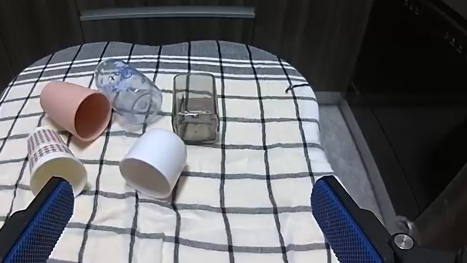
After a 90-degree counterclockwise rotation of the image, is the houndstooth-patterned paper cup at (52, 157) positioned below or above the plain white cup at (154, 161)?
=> Below
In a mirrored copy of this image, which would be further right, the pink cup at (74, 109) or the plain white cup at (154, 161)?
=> The pink cup
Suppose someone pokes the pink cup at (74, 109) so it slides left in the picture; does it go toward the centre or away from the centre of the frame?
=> Away from the centre
